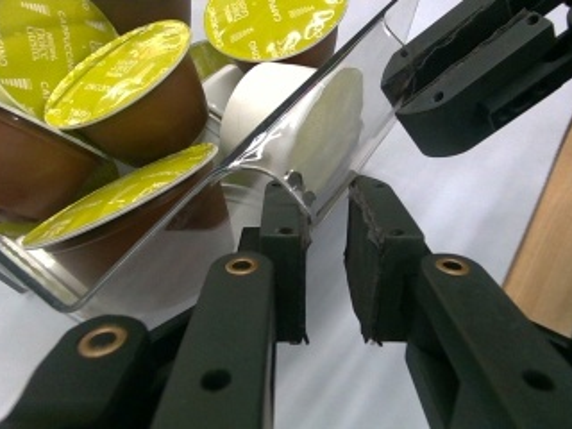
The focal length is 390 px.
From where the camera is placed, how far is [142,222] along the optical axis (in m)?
0.096

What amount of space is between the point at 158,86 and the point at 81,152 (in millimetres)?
31

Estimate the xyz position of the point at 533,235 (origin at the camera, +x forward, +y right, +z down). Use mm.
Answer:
(206, 135, 11)

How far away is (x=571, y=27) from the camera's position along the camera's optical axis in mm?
87

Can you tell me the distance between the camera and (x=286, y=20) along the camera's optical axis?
13.1cm

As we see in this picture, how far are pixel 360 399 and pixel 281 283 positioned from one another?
0.093 meters

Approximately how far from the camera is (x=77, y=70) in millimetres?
133

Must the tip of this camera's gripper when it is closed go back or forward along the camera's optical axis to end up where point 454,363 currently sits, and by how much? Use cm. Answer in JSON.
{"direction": "back", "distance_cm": 5.5}

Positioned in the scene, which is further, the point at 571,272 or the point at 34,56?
the point at 571,272

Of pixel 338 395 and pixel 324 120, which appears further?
pixel 338 395

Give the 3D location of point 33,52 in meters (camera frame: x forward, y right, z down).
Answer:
(0.136, -0.087, -0.056)

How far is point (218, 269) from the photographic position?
72 mm

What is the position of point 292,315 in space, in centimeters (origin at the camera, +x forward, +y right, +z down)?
(7.9, 0.1, 2.1)

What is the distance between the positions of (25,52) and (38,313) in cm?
10.3

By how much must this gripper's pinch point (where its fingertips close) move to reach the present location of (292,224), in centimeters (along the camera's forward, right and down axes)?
(-3.0, -1.3, 0.0)

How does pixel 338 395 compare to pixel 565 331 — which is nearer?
pixel 338 395

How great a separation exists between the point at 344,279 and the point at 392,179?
0.066 meters

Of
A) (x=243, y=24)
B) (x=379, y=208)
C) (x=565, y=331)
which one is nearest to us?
(x=379, y=208)

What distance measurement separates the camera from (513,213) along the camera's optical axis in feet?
0.633

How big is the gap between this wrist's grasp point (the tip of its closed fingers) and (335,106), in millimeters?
32

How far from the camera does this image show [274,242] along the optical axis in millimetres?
77

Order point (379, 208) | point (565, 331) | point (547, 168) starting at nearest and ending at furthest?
1. point (379, 208)
2. point (565, 331)
3. point (547, 168)

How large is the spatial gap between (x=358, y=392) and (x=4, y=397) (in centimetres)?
13.3

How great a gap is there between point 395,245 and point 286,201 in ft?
0.092

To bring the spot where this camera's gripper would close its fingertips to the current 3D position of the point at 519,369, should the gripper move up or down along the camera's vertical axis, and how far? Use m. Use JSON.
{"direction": "down", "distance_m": 0.018}

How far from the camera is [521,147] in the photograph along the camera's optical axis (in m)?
0.220

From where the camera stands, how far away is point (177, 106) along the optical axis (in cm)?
12.5
